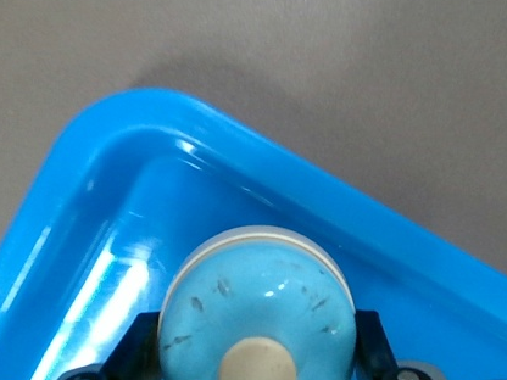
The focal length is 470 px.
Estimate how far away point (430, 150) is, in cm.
18.7
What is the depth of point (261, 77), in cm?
18.2
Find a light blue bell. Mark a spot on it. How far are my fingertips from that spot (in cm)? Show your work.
Where the fingertips would meet: at (256, 330), depth ~ 16.4 cm
Light blue bell: at (255, 333), depth ~ 12.2 cm
Forward = object depth - fingertip depth = 12.2 - 16.4 = -4.2 cm
Right of the fingertips ~ 0.2 cm
Down from the fingertips ~ -1.5 cm
Straight-line distance = sqrt(forward**2 + right**2 + down**2) = sqrt((-4.2)**2 + 0.2**2 + (-1.5)**2) = 4.5 cm
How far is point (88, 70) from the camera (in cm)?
18.0
